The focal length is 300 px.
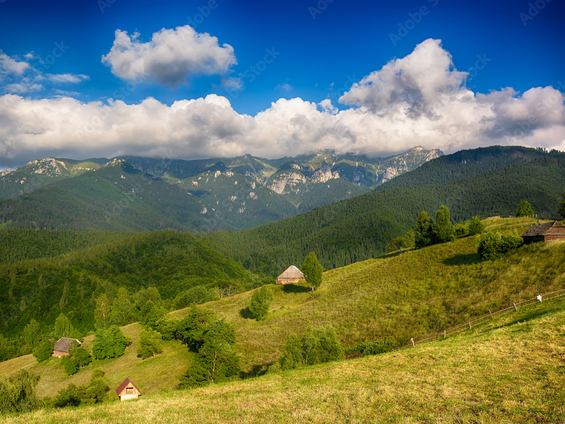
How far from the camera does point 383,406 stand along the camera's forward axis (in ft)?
44.9

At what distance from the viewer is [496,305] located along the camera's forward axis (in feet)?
122

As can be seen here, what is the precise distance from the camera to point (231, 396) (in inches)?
721

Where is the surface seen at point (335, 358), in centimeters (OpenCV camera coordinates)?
(508, 1423, 2921)

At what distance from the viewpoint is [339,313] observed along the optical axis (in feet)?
174

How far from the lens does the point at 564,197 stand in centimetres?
8050

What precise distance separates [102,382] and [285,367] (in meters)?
22.7

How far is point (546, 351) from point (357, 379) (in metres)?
10.9

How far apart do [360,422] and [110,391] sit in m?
45.0

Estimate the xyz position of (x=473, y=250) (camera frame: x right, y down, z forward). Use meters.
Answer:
(40.10, 8.13, 63.82)

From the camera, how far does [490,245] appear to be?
5376 centimetres

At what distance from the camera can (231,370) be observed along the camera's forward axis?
107 ft

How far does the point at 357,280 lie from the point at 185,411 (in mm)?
58340

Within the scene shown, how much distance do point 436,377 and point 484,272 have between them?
130 feet

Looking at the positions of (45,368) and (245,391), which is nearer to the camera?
(245,391)

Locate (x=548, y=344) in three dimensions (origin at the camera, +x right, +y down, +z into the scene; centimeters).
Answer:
(1598, 797, 1830)

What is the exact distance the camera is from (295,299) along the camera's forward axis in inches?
2852

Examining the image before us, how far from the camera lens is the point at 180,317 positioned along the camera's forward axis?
248ft

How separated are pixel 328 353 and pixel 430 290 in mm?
28938

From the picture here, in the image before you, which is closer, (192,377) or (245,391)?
(245,391)

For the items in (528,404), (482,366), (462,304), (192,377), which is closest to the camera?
(528,404)

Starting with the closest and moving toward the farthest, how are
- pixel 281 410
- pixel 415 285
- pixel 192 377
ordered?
pixel 281 410 < pixel 192 377 < pixel 415 285

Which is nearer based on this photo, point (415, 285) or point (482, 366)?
point (482, 366)
